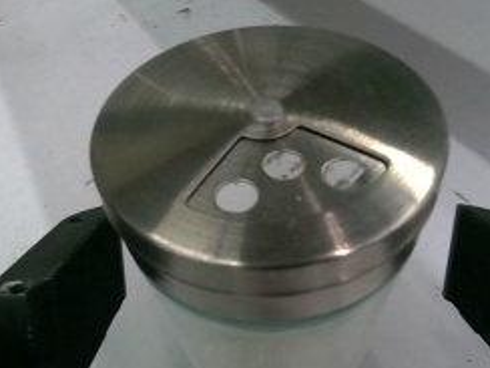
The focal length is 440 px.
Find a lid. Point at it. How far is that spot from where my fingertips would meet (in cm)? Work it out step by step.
Where the fingertips would meet: at (279, 229), depth ≈ 11.2 cm
Lid: at (270, 139), depth ≈ 5.7 cm
Forward = object depth - fingertip depth = 5.7 - 11.2 = -5.5 cm
Right of the fingertips ≈ -0.5 cm
Down from the fingertips ≈ -1.5 cm
Total distance = sqrt(forward^2 + right^2 + down^2) = sqrt((-5.5)^2 + (-0.5)^2 + (-1.5)^2) = 5.7 cm
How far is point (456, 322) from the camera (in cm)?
14.2
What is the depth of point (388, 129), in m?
0.057
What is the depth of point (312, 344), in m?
0.065
